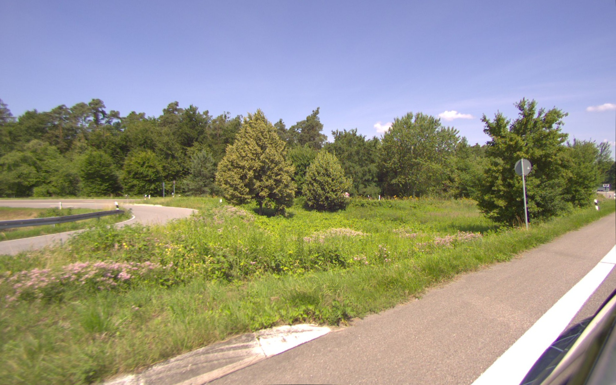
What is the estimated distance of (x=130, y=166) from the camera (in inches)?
2098

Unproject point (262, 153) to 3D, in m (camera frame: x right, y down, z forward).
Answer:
(-3.78, -3.04, 28.90)

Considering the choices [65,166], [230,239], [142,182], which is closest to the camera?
[230,239]

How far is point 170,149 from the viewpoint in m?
64.5

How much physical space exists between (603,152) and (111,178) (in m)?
67.0

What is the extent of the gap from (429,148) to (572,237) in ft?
155

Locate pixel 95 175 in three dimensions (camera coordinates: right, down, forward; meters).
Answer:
(-36.74, -2.21, 56.17)

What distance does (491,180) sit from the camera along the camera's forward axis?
692 inches

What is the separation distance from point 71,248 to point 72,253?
0.15 m

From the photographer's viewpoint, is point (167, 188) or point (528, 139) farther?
point (167, 188)

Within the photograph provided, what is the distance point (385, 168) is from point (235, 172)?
34.0m

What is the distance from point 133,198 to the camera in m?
52.2

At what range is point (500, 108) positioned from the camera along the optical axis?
17723 mm

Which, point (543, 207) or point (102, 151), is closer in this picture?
point (543, 207)

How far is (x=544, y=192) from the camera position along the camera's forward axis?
16.3 m

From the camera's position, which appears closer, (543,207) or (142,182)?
(543,207)

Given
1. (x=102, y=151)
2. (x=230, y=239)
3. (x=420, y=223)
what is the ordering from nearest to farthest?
(x=230, y=239), (x=420, y=223), (x=102, y=151)

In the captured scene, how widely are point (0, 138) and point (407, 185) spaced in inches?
2988

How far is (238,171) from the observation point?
27.1 metres

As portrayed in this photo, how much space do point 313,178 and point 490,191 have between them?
20.2 m

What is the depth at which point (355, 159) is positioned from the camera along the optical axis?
180 feet

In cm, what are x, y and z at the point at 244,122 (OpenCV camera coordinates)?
(-532, -578, 2868)

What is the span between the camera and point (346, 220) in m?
26.8
